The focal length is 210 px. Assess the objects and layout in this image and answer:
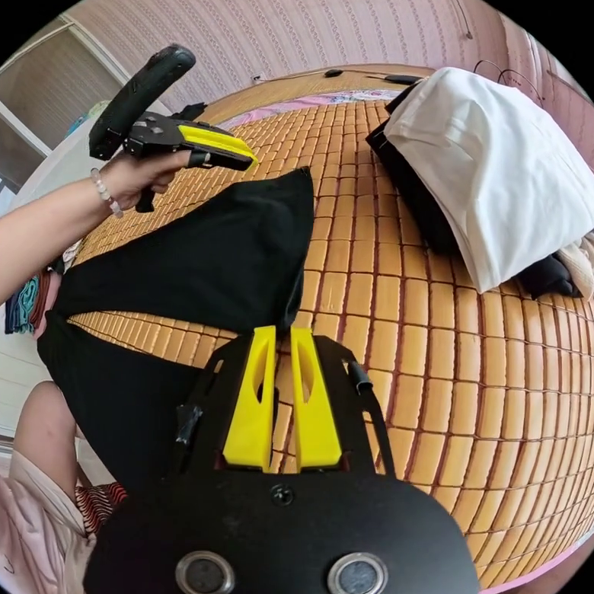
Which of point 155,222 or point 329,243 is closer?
point 329,243

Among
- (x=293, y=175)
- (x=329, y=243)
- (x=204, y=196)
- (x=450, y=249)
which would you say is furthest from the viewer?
(x=204, y=196)

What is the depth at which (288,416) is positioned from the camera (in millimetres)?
144

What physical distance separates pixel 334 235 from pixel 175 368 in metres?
0.211

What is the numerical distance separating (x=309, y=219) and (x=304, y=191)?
55mm

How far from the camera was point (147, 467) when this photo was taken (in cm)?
14.2

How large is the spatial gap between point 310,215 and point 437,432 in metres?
0.232

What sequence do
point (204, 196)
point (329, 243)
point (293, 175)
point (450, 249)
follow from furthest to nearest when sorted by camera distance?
point (204, 196) > point (293, 175) > point (329, 243) > point (450, 249)

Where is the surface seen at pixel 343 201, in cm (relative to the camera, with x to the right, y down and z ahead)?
(5.4, -11.0, 23.3)

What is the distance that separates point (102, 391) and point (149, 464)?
0.483 feet

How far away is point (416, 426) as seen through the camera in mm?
116

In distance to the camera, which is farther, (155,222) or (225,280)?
(155,222)

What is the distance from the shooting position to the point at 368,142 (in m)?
0.249

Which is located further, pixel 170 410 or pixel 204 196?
pixel 204 196

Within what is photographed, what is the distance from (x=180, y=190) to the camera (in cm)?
40.5

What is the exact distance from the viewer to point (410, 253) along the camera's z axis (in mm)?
177

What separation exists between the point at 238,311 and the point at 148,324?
0.145 meters

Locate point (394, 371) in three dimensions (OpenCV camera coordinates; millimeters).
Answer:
(71, 51, 139)

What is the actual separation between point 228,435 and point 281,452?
0.104 metres

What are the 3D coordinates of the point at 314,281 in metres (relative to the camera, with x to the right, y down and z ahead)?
(0.016, -0.014, 0.190)

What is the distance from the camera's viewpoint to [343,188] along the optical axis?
244mm

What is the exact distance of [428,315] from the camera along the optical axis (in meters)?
0.149

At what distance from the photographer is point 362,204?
223 millimetres
